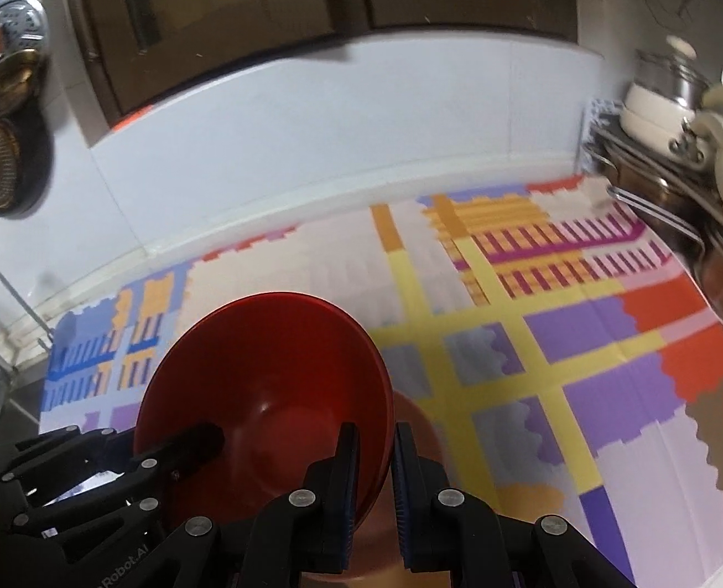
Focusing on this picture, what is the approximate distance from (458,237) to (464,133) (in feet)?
0.544

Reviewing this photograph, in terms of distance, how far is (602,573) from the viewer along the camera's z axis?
3.8cm

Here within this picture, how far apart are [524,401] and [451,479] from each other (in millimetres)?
92

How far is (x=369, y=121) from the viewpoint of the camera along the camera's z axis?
41.2cm

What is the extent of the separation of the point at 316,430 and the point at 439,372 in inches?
6.15

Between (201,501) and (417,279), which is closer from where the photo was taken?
(201,501)

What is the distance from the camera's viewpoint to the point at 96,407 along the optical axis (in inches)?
12.77

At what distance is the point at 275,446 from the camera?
161 millimetres

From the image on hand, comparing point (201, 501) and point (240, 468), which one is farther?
point (240, 468)

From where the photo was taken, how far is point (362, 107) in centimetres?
39.7

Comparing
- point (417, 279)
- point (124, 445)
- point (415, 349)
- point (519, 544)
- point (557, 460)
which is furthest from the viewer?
point (417, 279)

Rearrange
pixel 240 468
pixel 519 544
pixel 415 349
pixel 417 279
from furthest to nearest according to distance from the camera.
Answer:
pixel 417 279, pixel 415 349, pixel 240 468, pixel 519 544

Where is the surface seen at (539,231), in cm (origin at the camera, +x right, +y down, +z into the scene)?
(23.4, -8.9, 40.6)

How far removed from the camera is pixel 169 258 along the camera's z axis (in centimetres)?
47.2

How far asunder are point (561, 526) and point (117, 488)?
13.7 centimetres

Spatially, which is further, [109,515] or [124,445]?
[124,445]

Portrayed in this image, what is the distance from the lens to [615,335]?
27.6 centimetres

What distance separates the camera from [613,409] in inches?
8.86

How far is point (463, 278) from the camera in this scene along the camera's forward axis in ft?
1.201

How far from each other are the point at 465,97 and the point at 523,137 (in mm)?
119

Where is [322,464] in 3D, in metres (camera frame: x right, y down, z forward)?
(-0.012, 0.050, 0.092)

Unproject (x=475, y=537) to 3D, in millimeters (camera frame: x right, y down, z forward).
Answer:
(24, 51, 56)

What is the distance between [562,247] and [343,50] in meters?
0.366
